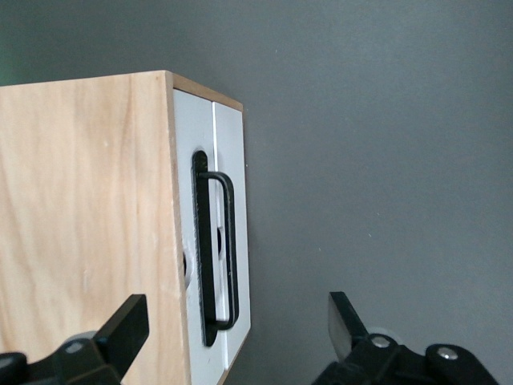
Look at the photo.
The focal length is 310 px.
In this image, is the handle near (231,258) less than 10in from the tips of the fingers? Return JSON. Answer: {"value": true}
